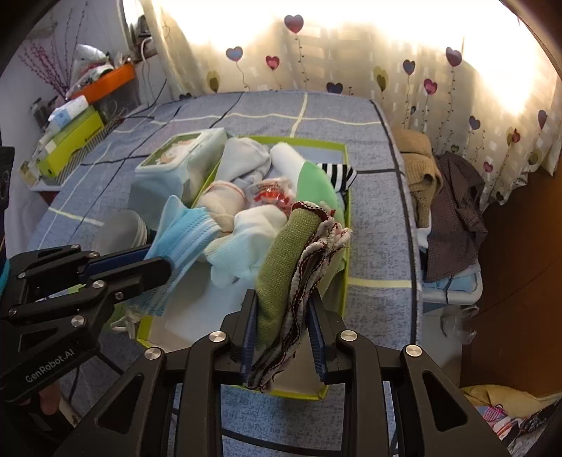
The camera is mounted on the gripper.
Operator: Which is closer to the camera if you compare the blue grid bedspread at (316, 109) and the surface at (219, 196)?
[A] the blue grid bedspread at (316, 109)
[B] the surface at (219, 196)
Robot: B
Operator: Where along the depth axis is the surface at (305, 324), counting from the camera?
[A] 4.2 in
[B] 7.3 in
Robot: A
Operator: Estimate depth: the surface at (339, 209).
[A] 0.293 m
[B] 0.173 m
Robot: B
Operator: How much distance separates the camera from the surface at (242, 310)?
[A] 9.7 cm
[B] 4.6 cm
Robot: A
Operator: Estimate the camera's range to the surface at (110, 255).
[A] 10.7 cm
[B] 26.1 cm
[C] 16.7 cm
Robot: A
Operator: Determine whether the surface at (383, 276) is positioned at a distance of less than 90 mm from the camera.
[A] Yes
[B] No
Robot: B
